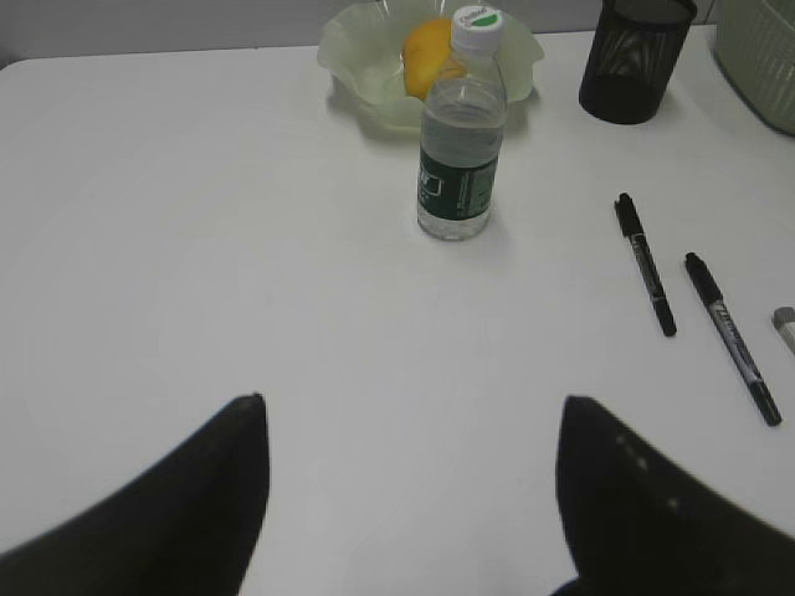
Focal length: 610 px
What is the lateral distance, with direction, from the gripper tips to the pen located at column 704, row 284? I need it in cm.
22.3 centimeters to the right.
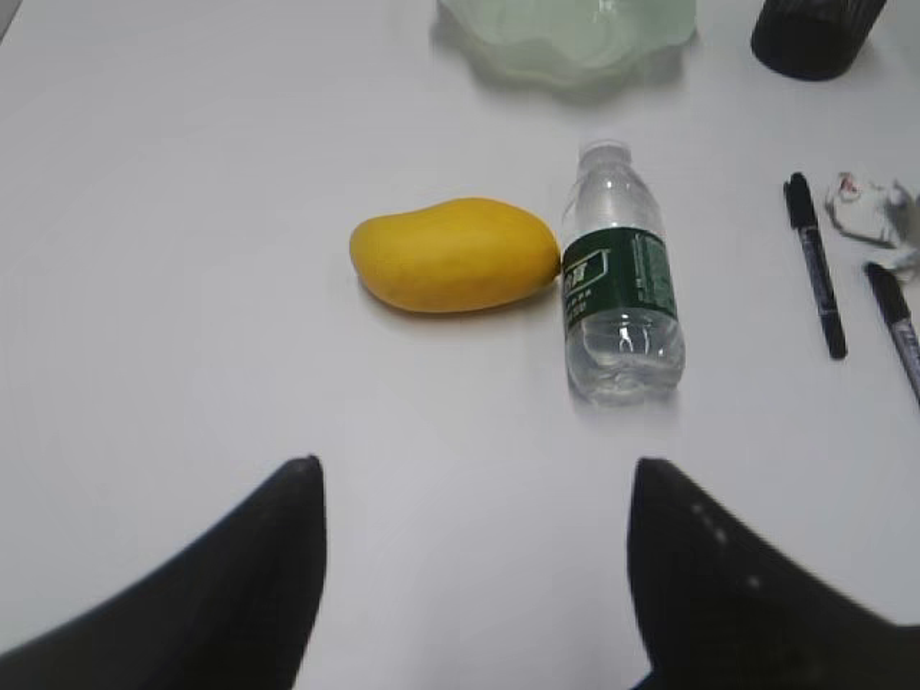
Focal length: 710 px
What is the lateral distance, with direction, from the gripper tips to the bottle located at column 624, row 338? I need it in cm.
7.8 centimeters to the right.
